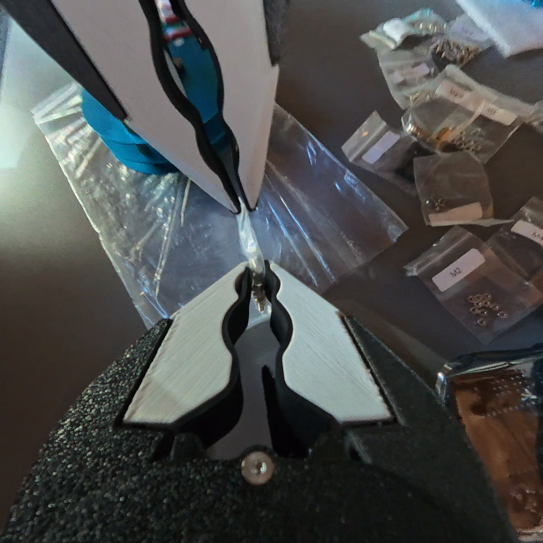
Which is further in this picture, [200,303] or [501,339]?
[501,339]

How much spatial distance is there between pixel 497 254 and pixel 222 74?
0.173 metres

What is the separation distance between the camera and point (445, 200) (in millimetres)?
184

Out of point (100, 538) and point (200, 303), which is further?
point (200, 303)

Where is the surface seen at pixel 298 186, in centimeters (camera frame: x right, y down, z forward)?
(1.8, -5.9, 20.3)

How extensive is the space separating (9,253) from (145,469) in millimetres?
250

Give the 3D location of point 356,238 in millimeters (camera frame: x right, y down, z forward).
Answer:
(54, -20, 183)

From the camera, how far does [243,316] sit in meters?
0.106

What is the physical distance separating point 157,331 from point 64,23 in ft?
0.329

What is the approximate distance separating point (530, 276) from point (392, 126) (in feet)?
0.441

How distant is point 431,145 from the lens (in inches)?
7.92

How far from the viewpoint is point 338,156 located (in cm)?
20.9

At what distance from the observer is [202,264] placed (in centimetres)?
18.8

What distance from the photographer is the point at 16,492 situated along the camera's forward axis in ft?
0.470

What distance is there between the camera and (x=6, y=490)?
0.145 m

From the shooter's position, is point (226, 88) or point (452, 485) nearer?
point (452, 485)

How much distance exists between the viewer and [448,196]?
18.4 centimetres
